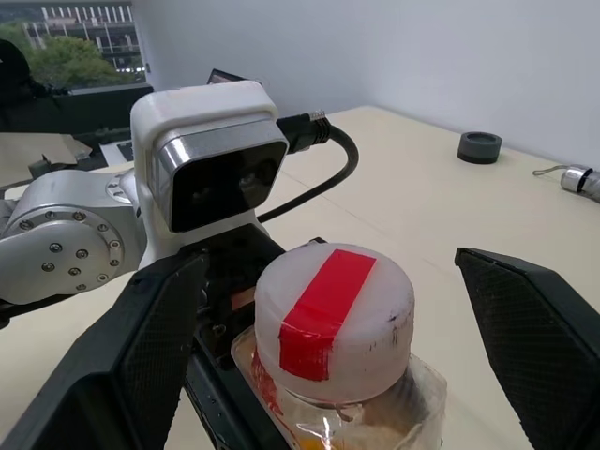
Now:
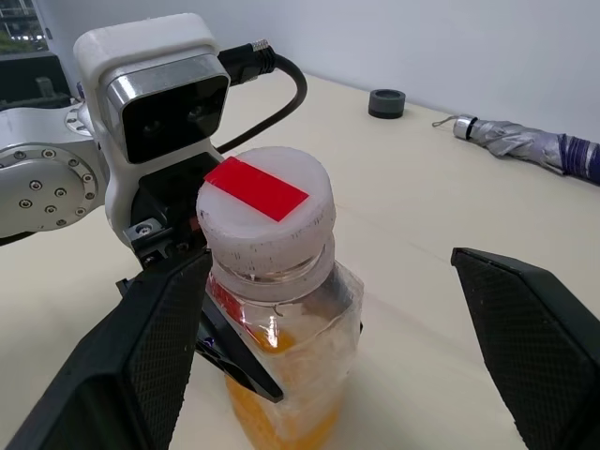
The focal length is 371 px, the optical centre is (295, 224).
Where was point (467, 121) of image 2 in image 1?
[579, 172]
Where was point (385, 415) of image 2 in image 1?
out of view
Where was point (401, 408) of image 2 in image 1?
out of view
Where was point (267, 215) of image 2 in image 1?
moved
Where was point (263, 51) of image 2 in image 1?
moved
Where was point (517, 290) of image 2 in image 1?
on the gripper
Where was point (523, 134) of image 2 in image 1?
out of view
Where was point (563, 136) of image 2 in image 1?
out of view
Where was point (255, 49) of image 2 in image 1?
moved
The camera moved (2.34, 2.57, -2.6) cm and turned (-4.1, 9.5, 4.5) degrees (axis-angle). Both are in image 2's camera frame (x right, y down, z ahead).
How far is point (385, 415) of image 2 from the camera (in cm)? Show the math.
In image 1: out of view, so can't triangulate
Estimated depth ≈ 23.3 cm
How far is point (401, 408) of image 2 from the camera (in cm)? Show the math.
In image 1: out of view, so can't triangulate
Estimated depth ≈ 23.8 cm
